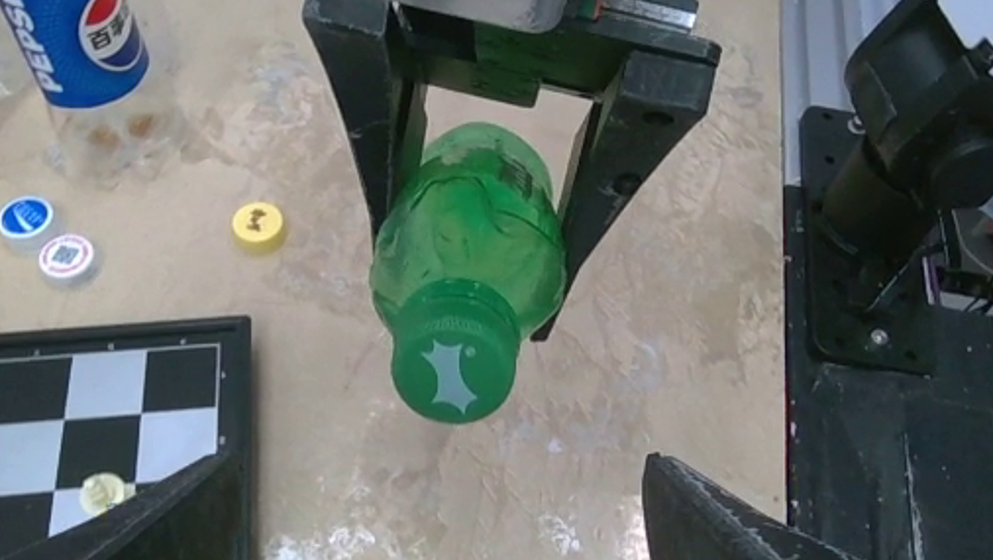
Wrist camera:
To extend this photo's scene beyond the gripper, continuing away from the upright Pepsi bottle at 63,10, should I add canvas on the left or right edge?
Right

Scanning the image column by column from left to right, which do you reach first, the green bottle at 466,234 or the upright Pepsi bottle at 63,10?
The upright Pepsi bottle

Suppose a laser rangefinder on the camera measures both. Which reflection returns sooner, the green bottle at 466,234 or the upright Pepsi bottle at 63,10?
The green bottle

